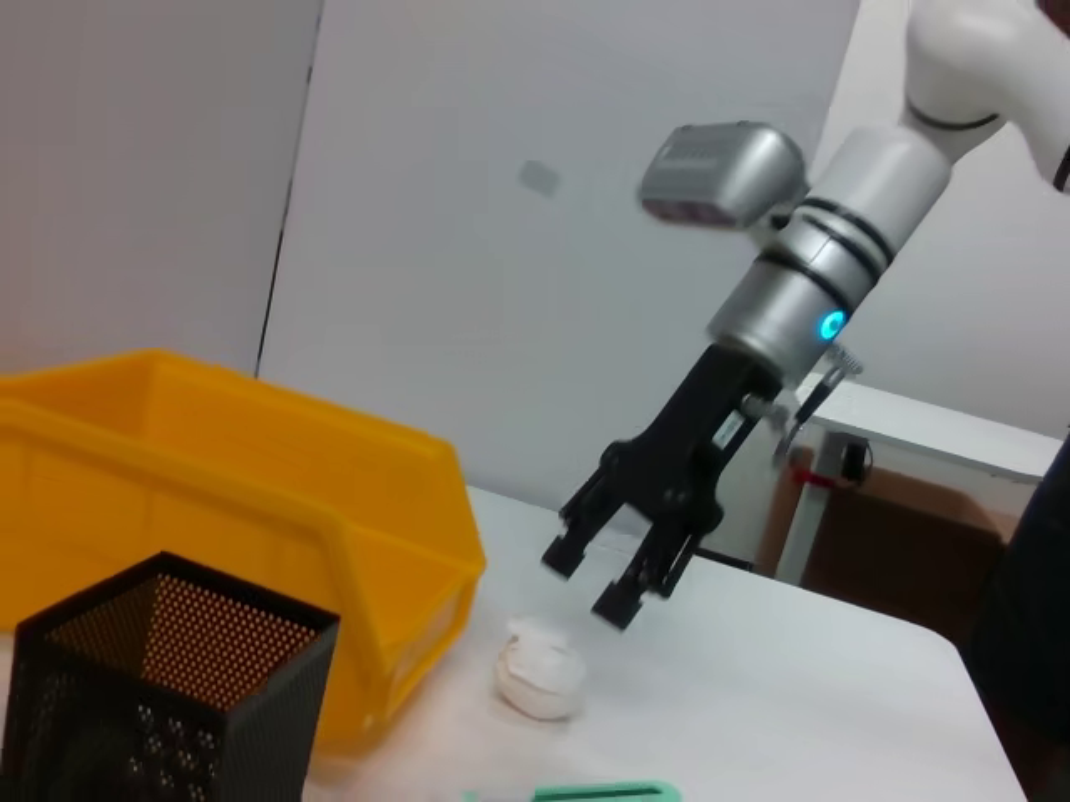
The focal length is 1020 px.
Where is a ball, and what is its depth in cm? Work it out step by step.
Pixel: (537, 669)
Edges: (527, 715), (555, 631)
Apparent size = sqrt((555 - 527)^2 + (715 - 631)^2) = 89 px
Actual size: about 4.5 cm
Depth = focal length * actual size / apparent size = 1020 * 4.5 / 89 = 51.6 cm
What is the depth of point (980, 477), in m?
2.81
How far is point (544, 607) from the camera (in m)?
0.66
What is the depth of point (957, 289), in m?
2.63
